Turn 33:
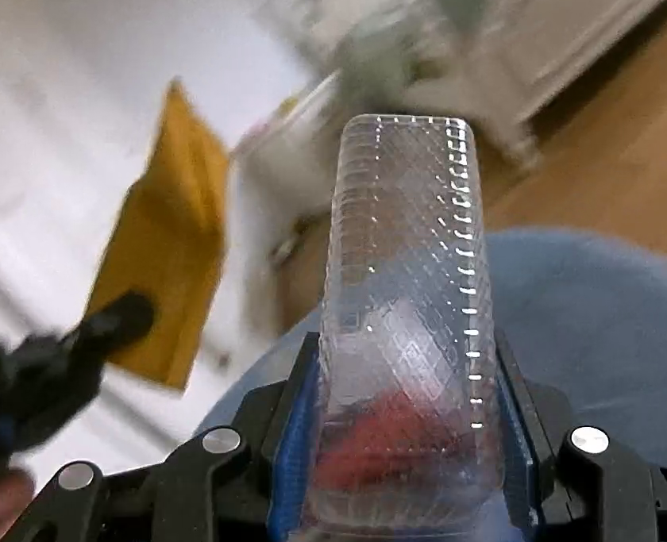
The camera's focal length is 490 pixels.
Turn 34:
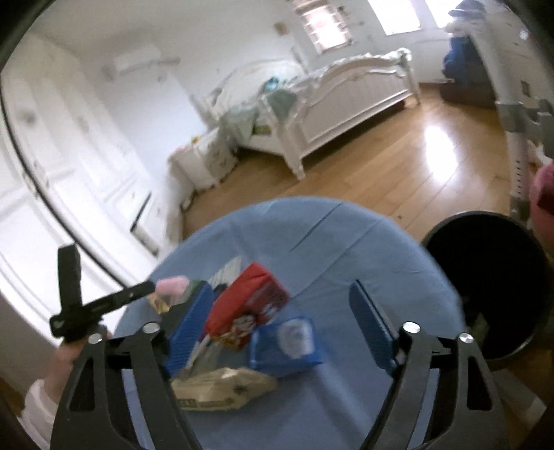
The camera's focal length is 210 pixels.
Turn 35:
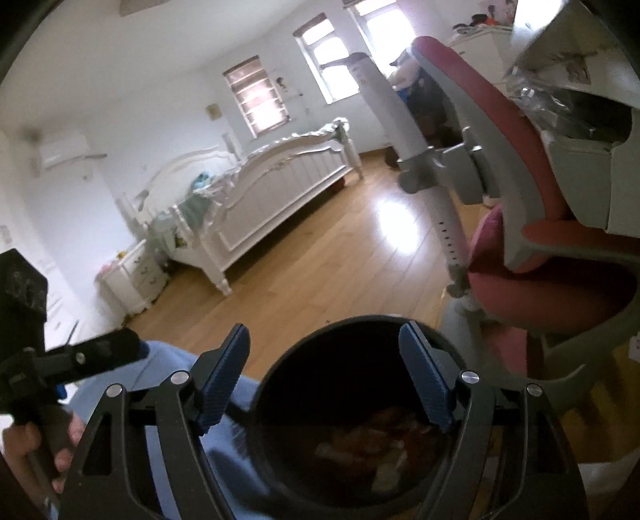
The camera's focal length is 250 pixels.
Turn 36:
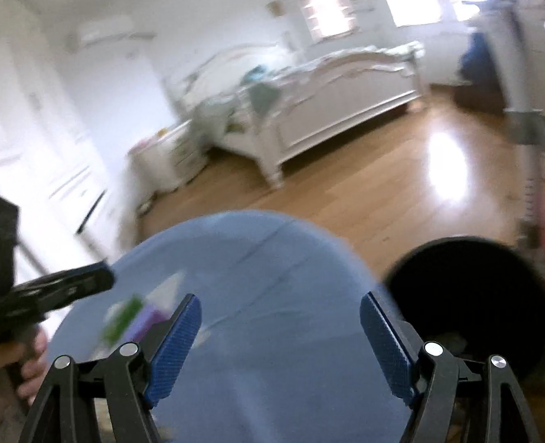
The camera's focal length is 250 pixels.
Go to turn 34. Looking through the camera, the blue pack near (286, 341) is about 17 centimetres away.
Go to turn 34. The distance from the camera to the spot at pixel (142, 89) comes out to 189 centimetres.
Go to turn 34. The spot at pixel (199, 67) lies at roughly 236 centimetres from the camera.
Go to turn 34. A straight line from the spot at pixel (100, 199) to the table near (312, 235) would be 113 centimetres long.
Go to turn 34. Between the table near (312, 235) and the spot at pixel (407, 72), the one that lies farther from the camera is the spot at pixel (407, 72).
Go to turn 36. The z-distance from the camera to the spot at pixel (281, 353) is 18 centimetres.
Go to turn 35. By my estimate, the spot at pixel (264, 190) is 172 centimetres from the camera.
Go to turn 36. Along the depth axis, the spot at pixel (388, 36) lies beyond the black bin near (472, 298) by 217 centimetres.
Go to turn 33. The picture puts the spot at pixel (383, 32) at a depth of 200 centimetres.
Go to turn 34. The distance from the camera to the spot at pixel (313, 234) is 27 centimetres.
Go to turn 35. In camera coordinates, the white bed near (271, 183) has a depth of 176 centimetres.
